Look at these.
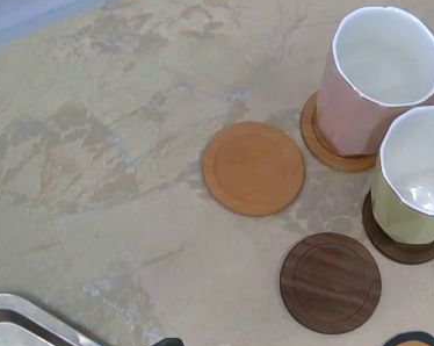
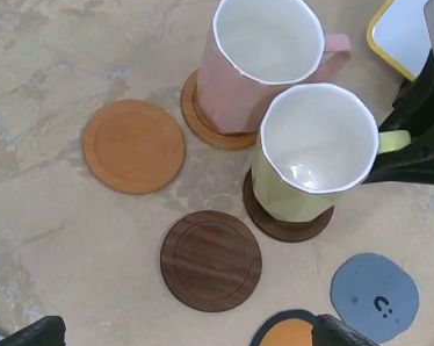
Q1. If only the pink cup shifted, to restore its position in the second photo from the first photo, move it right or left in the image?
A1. left

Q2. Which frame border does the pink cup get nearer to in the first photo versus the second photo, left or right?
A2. right

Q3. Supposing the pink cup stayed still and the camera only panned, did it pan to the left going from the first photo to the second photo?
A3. no

